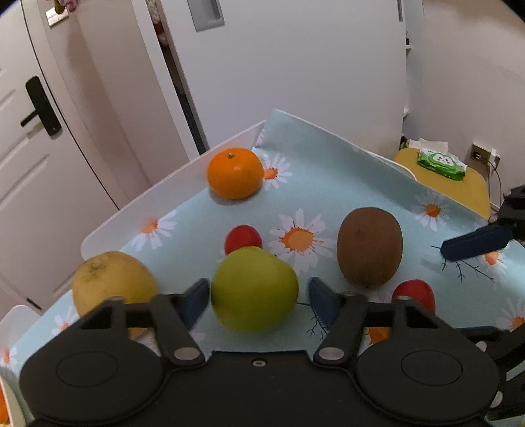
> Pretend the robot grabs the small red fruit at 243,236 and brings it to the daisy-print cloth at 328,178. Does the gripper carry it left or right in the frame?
right
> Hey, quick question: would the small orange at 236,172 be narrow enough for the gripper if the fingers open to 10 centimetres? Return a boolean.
true
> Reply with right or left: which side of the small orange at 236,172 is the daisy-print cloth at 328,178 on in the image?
right
